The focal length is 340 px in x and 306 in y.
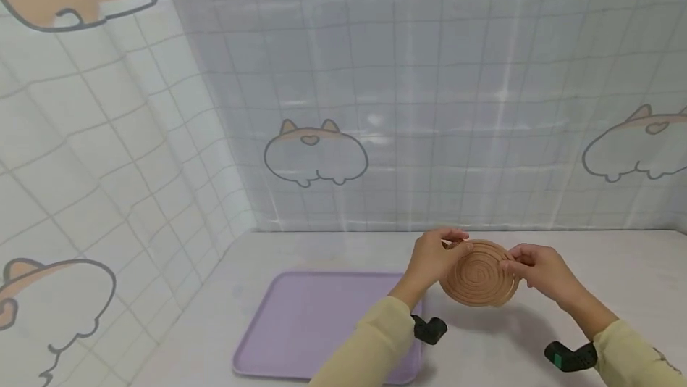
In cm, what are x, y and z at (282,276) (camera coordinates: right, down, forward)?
(-12.4, 19.0, 73.1)

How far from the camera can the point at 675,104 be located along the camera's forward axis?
0.477m

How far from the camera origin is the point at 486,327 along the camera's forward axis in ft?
1.756

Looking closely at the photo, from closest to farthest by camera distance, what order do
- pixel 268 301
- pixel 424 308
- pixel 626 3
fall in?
pixel 626 3
pixel 424 308
pixel 268 301

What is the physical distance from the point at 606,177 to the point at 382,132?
17.34 inches

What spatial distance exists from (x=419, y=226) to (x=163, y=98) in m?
0.556

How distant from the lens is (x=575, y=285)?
39.7 cm

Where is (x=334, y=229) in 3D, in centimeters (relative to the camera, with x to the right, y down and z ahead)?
(-1.8, 9.3, 81.9)

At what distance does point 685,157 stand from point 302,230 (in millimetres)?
803

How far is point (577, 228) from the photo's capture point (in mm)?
676

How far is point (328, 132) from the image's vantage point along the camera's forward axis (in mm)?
634

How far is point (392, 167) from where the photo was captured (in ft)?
2.193

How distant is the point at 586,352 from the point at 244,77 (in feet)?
2.192

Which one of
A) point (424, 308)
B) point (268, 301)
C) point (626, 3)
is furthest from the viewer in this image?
point (268, 301)

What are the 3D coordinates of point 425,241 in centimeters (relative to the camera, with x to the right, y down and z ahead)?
(11.8, 7.7, 47.8)

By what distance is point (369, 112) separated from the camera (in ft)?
1.954

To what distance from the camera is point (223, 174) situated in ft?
2.493

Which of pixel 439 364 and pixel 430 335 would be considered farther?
pixel 439 364

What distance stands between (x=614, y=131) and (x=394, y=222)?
46.8cm

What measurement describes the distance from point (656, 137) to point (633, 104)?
3.68 inches

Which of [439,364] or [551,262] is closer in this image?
[551,262]

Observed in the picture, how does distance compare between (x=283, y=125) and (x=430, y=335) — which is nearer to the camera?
(x=430, y=335)

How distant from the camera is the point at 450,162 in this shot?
0.628 metres
